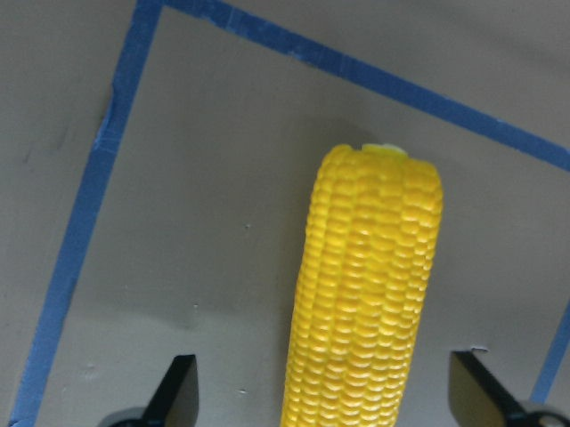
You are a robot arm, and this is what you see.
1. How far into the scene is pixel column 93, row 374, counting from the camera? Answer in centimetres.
17.6 centimetres.
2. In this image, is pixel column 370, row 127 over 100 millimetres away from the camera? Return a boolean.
True
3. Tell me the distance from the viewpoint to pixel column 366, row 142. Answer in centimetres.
18.3 centimetres.
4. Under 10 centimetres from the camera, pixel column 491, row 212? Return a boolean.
False
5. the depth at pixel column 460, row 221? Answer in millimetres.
196 millimetres.
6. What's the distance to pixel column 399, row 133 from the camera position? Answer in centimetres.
18.5 centimetres.
